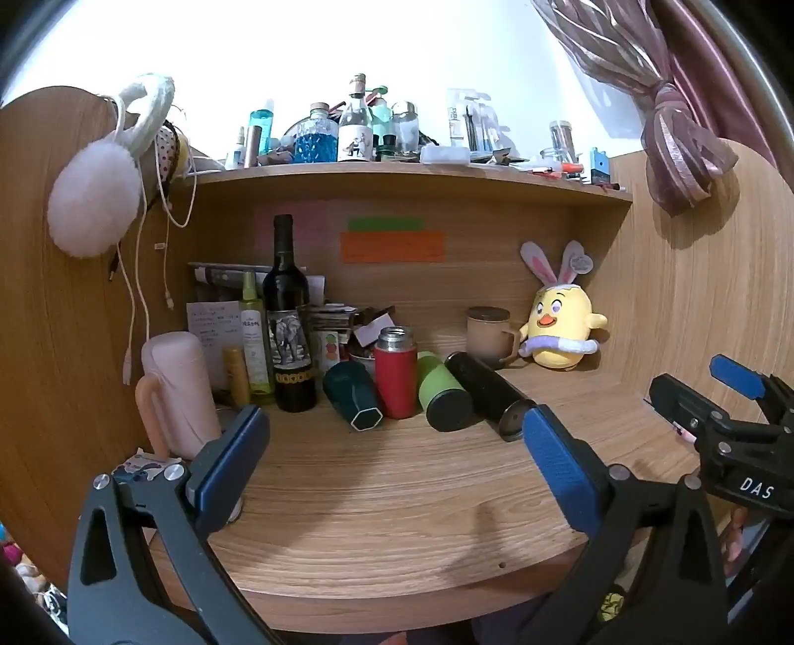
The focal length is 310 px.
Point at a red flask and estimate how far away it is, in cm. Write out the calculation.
Position in the image: (396, 372)
Edges: (375, 373), (417, 372)
Span in the image = sqrt((417 - 375)**2 + (373 - 372)**2) = 42 px
Physical span ~ 5.9 cm
Depth = focal length * physical span / span in the image = 310 * 5.9 / 42 = 43.5 cm
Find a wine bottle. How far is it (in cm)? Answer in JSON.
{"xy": [288, 323], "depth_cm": 40.6}
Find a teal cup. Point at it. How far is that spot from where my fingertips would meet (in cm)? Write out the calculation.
Where the fingertips would meet: at (395, 400), depth ~ 13.1 cm
Teal cup: at (353, 395), depth ~ 39.9 cm
Forward = object depth - fingertip depth = 39.9 - 13.1 = 26.8 cm
Right of the fingertips ~ -5.8 cm
Down from the fingertips ~ 6.4 cm
Distance = sqrt(forward**2 + right**2 + down**2) = sqrt(26.8**2 + (-5.8)**2 + 6.4**2) = 28.2 cm
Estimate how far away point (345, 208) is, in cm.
56.6
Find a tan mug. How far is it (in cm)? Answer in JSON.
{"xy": [489, 335], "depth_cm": 57.0}
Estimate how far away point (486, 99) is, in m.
0.506
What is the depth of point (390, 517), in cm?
24.8
